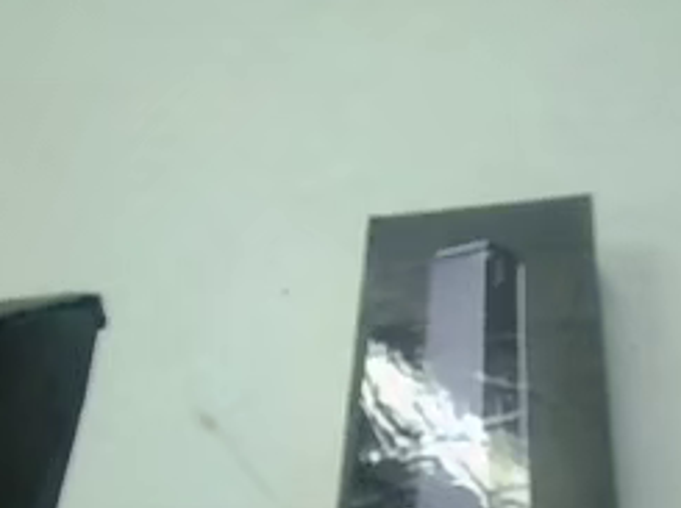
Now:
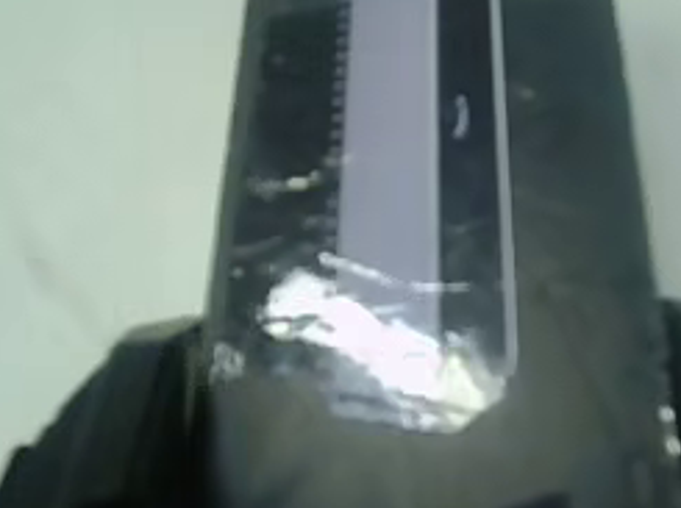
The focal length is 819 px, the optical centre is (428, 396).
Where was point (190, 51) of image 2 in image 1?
[322, 251]
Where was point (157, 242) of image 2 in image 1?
[294, 406]
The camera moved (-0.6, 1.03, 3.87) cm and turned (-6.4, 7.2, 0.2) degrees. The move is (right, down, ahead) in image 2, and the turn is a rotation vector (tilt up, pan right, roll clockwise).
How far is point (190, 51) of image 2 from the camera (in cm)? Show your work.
Match in image 1: (322, 251)
Lens distortion: small
Without the rotation = (322, 251) rotated by (6.4, -7.2, -0.2) degrees = (210, 150)
Disparity in y = 150 - 51 = 99 px
Pixels from centre = 150 - 396 = -246 px
Depth = (focal length × move down - pixels from centre × move ahead) / disparity = (819 × 1.03 - (-246) × 3.87) / 99 = (843.57 - (-952.02)) / 99 = 1795.59 / 99 = 18.1 cm
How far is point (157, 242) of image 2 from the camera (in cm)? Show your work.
Match in image 1: (294, 406)
Lens distortion: small
Without the rotation = (294, 406) rotated by (6.4, -7.2, -0.2) degrees = (184, 314)
Disparity in y = 314 - 242 = 72 px
Pixels from centre = 314 - 396 = -82 px
Depth = (focal length × move down - pixels from centre × move ahead) / disparity = (819 × 1.03 - (-82) × 3.87) / 72 = (843.57 - (-317.34)) / 72 = 1160.91 / 72 = 16.1 cm
